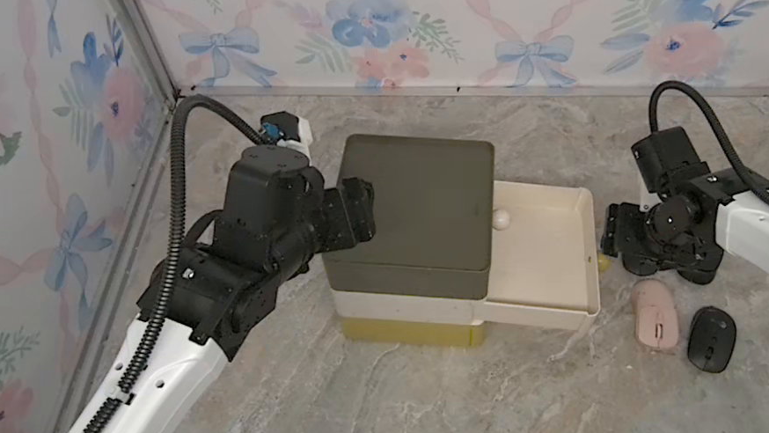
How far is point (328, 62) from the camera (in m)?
1.224
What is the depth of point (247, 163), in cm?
53.9
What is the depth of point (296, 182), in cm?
54.9
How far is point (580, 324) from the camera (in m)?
0.845
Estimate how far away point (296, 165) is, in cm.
55.4
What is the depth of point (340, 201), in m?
0.646
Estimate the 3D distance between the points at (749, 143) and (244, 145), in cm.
89.5
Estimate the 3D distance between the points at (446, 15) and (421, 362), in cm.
58.7
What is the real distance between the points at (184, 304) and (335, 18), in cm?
75.2
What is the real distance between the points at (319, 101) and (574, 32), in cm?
48.1
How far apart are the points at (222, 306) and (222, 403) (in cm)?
46.4
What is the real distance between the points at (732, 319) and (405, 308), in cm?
47.0
